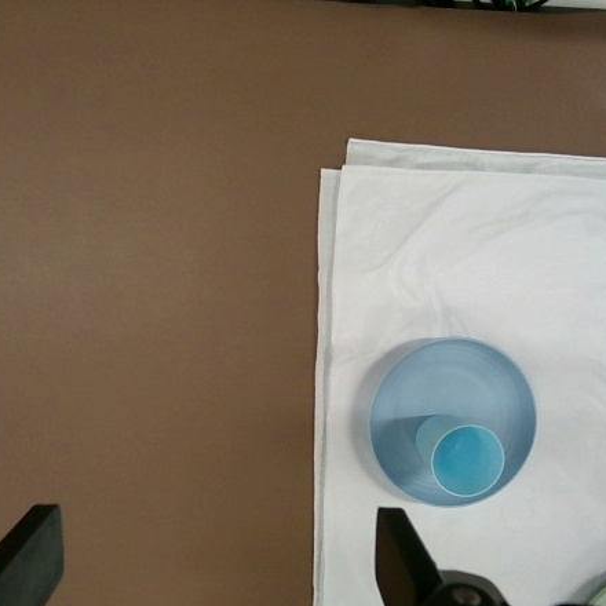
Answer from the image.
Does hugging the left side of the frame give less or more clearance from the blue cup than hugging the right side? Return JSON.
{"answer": "more"}
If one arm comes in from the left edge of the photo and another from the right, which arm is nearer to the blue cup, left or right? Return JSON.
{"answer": "right"}
